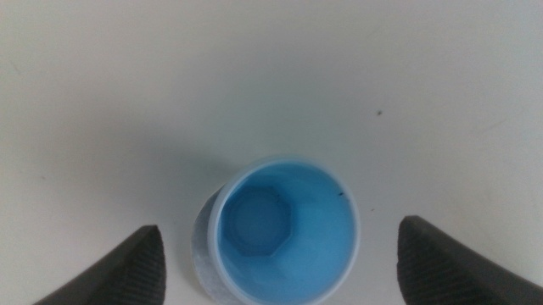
Where along the depth axis is the surface at <293, 51>, counting from the camera?
It's about 27.5 cm away.
Taking 40 cm as the threshold, is the surface at <184, 225> beyond it from the camera? (Y/N)
N.
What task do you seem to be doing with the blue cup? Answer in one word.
Grasping
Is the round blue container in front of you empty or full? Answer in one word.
Empty
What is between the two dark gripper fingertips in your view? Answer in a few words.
A round blue cup
Estimate how far from the lens the spot at <280, 93> is.
27.0 cm from the camera.
Find the depth of the surface at <170, 185>.
24.8 cm from the camera.
